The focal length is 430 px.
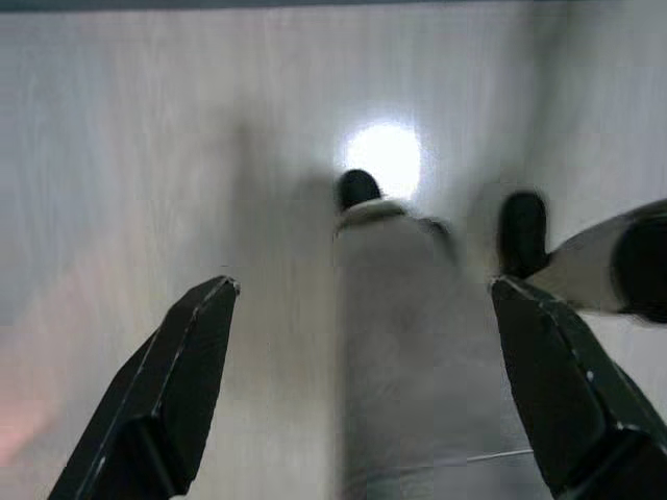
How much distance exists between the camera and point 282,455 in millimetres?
693

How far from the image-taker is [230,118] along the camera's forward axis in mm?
603

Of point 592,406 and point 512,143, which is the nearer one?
point 592,406

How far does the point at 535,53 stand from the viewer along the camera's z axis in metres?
0.58

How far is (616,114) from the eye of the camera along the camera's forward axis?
590 millimetres

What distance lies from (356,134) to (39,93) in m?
0.46

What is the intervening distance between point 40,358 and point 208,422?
73.5cm

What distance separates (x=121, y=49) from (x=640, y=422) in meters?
0.70

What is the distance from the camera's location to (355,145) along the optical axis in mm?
601

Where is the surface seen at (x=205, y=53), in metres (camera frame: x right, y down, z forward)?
(-0.183, -0.274, 0.591)

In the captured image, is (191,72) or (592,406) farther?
(191,72)

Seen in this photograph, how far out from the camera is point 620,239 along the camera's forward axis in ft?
1.12

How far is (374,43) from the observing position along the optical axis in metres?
0.59

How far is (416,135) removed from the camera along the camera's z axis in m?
0.60

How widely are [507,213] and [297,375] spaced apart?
1.303 feet

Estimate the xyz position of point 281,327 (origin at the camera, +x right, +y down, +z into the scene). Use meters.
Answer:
(-0.084, 0.120, 0.652)
